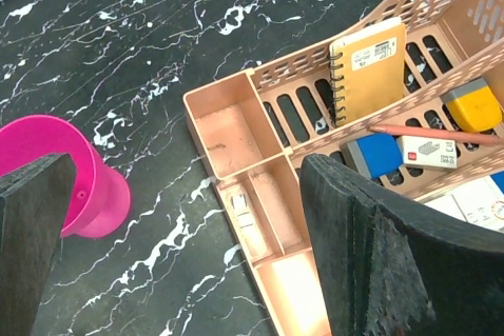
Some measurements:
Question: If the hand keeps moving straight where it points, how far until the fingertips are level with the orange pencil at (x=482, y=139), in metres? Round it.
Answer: 0.17 metres.

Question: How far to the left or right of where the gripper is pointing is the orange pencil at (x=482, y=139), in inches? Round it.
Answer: 12 inches right.

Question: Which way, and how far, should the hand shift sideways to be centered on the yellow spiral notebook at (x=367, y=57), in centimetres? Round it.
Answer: 17 centimetres right.

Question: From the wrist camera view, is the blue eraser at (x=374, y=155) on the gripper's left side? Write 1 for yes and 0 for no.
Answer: 0

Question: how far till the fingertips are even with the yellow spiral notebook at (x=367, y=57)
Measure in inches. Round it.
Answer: 8 inches.

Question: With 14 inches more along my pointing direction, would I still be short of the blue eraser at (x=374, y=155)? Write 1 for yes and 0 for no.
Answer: 0

